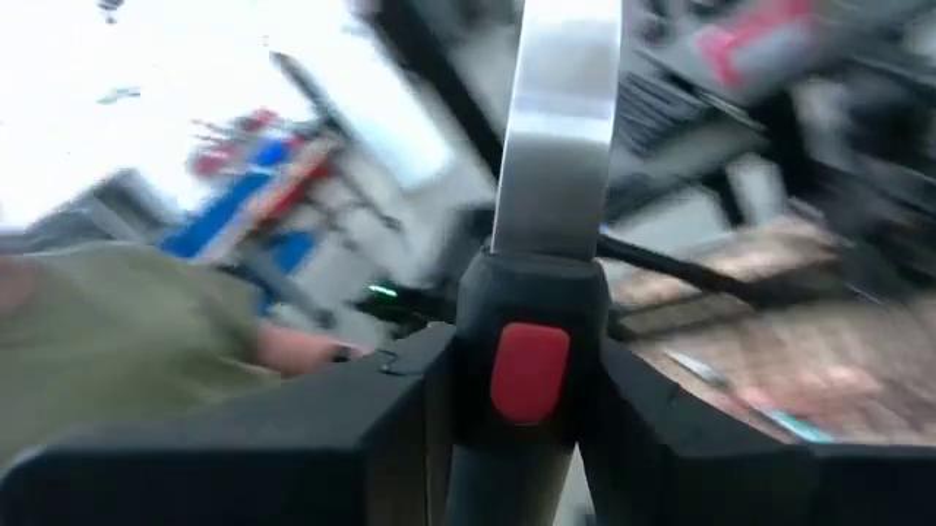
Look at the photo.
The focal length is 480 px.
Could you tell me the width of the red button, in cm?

Around 1.2 cm across.

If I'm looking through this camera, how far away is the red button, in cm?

8.2 cm or so.

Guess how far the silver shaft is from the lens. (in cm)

The depth is 9.1 cm.

